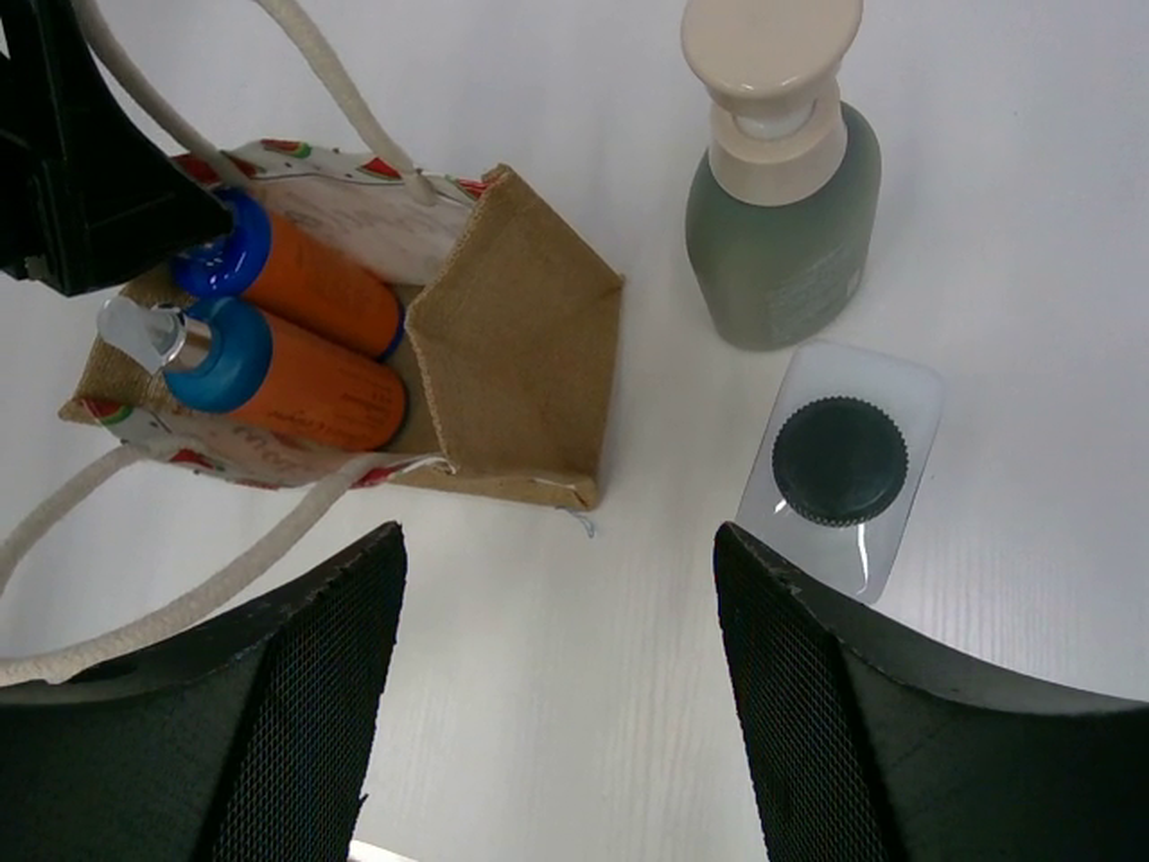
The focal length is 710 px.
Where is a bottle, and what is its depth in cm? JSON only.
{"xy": [783, 193], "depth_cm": 24.3}
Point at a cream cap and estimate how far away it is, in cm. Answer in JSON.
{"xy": [763, 54], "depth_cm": 18.9}
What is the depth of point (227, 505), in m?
0.47
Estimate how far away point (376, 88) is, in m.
0.49
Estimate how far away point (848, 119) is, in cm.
25.4
